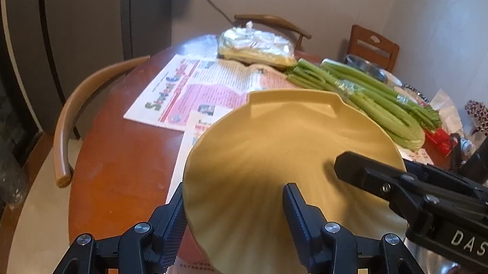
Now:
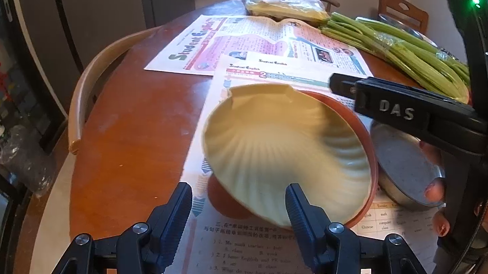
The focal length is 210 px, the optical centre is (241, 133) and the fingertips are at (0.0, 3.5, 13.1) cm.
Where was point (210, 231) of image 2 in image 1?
[183, 267]
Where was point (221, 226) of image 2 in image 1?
[192, 263]
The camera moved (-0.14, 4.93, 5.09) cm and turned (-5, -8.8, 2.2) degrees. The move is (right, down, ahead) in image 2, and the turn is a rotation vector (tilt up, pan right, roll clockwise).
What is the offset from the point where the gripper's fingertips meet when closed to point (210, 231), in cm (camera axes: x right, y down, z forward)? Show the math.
Same point in image 1: (183, 267)
Lens distortion: too large to triangulate
Estimated depth ≈ 14.5 cm
Right of the camera ≈ -2.3 cm
Down from the camera ≈ 7.4 cm
Offset = (right, down, depth) - fingertips = (-2.3, 7.4, 14.5) - (0.0, 3.5, 13.1) = (-2.3, 3.9, 1.4) cm
Between the fingers? no
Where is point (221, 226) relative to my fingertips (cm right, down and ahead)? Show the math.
Same point in image 1: (192, 263)
Lens distortion: too large to triangulate
Estimated depth ≈ 14.9 cm
Right of the camera ≈ -1.5 cm
Down from the camera ≈ 7.1 cm
Offset = (right, down, depth) - fingertips = (-1.5, 7.1, 14.9) - (0.0, 3.5, 13.1) = (-1.5, 3.6, 1.8) cm
Between the fingers? no
